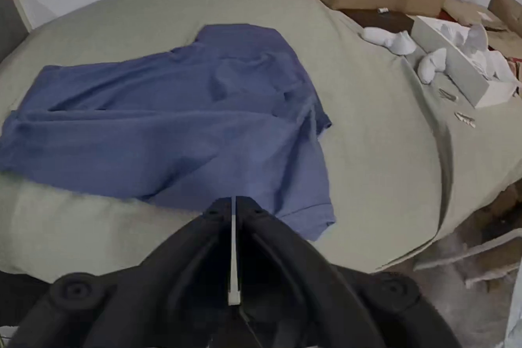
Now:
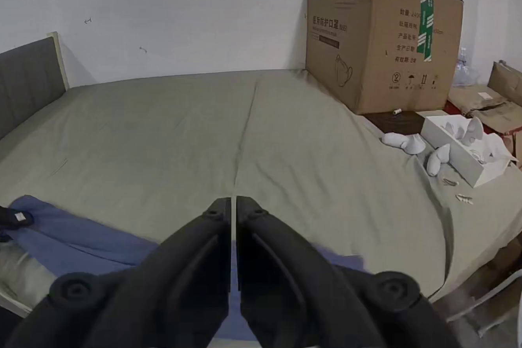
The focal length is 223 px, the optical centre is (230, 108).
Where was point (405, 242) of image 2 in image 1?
[387, 165]
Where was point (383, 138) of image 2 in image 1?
[363, 33]
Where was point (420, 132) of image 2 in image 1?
[409, 31]
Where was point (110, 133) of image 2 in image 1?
[59, 60]
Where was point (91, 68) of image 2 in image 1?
[50, 3]
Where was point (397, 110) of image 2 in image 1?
[383, 9]
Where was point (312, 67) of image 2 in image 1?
out of view
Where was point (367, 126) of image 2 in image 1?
[344, 21]
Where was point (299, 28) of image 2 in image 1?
out of view
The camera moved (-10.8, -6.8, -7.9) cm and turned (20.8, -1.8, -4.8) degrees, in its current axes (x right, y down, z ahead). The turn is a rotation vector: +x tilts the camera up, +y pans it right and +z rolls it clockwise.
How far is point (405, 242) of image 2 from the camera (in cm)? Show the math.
Same point in image 1: (387, 165)
Lens distortion: too large to triangulate
Depth by eye ≈ 26.6 cm
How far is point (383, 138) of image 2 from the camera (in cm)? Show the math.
Same point in image 1: (363, 33)
Lens distortion: too large to triangulate
Depth by eye ≈ 54.4 cm
